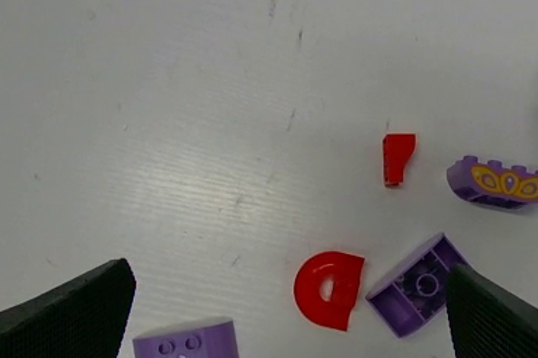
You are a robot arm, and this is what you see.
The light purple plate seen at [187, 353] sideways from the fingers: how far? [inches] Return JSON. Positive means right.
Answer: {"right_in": -2.6}
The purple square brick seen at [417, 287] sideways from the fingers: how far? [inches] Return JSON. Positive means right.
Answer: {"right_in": 2.7}
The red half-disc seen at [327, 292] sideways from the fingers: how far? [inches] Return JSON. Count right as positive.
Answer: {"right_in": 0.7}
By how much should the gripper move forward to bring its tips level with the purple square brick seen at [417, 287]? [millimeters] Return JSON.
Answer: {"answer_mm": 86}
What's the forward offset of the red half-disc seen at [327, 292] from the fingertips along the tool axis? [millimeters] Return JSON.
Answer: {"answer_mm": 97}
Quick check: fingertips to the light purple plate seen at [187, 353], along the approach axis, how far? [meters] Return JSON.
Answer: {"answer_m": 0.059}
